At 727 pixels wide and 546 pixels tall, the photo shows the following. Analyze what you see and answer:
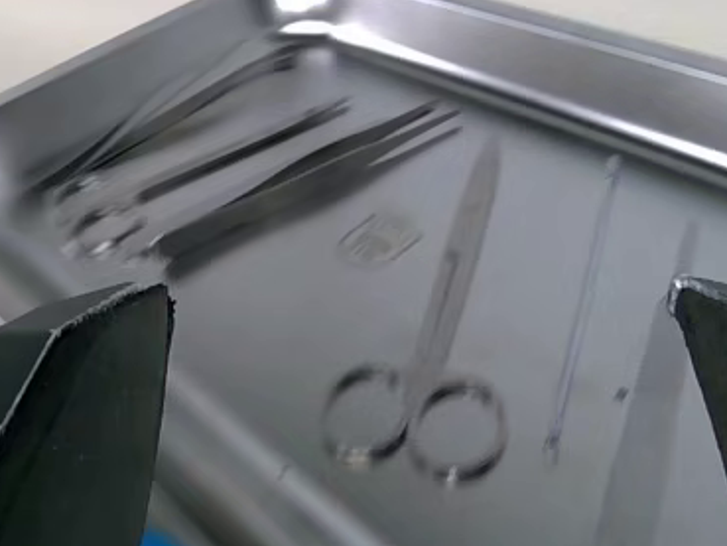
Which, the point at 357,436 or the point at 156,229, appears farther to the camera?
the point at 156,229

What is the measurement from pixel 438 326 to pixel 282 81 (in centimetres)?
15.6

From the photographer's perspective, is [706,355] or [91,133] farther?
[91,133]

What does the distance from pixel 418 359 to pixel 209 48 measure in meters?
0.184

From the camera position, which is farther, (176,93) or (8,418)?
(176,93)

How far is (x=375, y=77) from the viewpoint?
0.320 meters

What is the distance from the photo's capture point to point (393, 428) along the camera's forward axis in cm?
19.2

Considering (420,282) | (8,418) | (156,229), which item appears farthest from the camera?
(156,229)

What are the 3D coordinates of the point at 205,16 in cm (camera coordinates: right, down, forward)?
(-6.6, -10.7, 31.8)

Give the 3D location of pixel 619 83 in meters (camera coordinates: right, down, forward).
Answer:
(0.085, -0.062, 0.255)

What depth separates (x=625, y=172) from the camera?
253mm

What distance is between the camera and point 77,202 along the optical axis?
27.5cm

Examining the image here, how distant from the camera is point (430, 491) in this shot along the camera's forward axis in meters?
0.178

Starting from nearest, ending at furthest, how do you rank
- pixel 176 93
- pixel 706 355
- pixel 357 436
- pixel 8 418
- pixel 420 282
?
pixel 8 418 → pixel 706 355 → pixel 357 436 → pixel 420 282 → pixel 176 93

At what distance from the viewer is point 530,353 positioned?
206 mm

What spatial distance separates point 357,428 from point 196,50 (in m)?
0.196

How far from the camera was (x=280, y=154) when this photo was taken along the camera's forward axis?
0.963 ft

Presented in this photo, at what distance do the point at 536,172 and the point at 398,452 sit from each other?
0.119 metres

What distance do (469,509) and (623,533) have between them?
3.2 cm

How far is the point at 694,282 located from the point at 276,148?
0.218 meters

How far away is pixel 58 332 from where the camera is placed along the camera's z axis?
0.071 metres

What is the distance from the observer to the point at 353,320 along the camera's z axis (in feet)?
0.729

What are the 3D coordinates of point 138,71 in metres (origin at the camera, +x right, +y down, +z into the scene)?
(-0.089, -0.080, 0.303)
